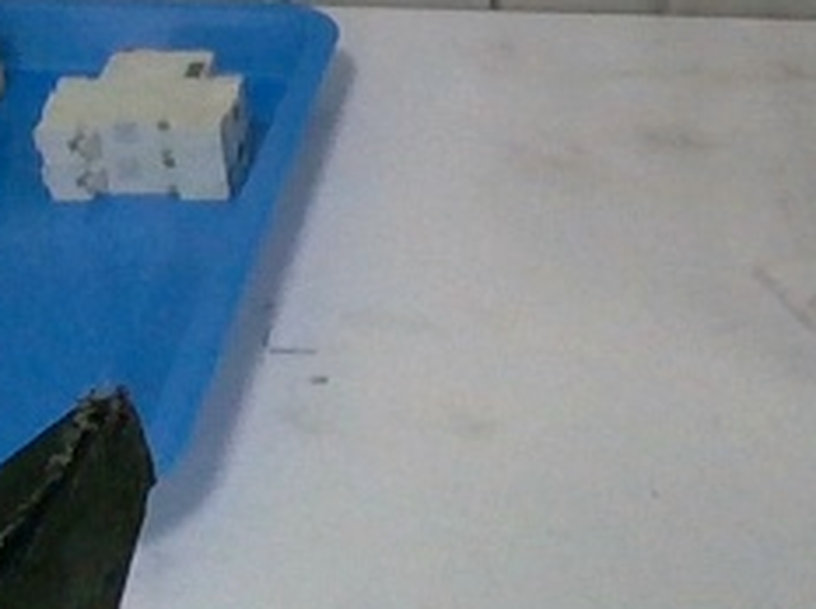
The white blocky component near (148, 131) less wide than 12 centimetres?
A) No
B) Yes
B
